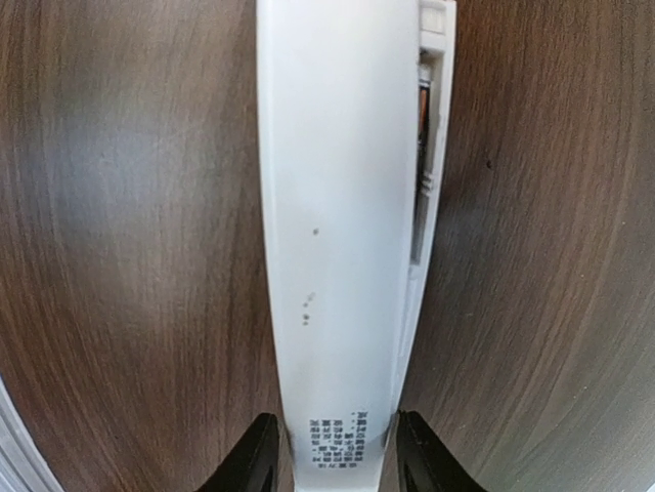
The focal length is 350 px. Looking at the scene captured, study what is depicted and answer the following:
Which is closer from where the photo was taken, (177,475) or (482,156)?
(482,156)

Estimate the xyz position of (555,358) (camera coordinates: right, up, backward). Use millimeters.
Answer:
(94, -48, -121)

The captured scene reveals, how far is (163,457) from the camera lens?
123mm

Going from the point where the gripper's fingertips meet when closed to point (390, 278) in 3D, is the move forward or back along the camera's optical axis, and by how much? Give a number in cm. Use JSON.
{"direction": "back", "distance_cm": 2.6}

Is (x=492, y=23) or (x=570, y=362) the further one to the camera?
(x=570, y=362)

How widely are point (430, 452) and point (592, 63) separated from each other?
12.3cm

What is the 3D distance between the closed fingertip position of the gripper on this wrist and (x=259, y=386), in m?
0.032

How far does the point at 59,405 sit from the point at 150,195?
114mm

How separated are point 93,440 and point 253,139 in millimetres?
154

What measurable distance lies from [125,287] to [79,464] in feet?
0.435

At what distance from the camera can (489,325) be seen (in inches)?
4.31

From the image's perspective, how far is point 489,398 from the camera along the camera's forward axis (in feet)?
0.407

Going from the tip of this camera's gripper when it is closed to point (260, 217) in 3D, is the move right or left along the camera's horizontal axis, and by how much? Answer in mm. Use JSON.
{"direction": "left", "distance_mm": 20}

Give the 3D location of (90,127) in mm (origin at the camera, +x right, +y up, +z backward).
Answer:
(-66, 32, -75)

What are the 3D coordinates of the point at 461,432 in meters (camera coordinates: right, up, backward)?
(0.057, -0.083, -0.130)

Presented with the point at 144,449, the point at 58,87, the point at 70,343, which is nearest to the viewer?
the point at 58,87

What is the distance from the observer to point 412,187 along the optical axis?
0.198ft

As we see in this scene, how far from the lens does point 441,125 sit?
0.214ft

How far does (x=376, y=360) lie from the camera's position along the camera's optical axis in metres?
0.074

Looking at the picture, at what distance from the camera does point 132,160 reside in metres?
0.080

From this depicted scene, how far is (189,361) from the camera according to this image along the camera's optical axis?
10.4 cm

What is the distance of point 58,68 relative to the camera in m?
0.068

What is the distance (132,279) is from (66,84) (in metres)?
0.061

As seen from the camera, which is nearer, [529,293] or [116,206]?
[116,206]

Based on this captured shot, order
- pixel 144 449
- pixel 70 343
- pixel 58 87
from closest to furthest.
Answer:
1. pixel 58 87
2. pixel 70 343
3. pixel 144 449

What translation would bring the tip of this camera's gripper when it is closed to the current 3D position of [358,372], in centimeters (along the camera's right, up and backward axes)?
(0.4, 2.5, 1.6)

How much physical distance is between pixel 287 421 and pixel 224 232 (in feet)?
0.173
